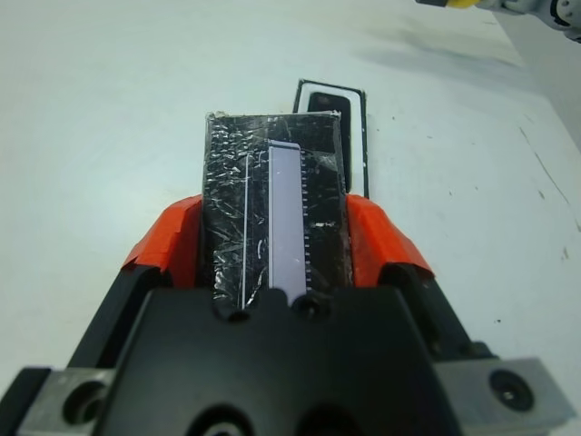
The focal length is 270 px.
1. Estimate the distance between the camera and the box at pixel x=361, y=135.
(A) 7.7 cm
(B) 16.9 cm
(B)
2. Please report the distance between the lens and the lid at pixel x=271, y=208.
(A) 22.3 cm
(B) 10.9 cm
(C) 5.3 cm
(B)
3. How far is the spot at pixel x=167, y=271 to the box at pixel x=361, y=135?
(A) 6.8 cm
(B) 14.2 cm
(B)
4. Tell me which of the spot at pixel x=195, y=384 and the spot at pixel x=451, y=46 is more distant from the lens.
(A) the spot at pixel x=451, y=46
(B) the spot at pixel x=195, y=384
(A)
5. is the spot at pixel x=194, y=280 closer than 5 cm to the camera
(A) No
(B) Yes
(A)
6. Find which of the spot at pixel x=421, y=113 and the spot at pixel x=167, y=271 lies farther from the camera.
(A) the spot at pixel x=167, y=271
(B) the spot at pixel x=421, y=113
(B)
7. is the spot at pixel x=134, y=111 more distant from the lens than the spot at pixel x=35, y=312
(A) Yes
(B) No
(A)
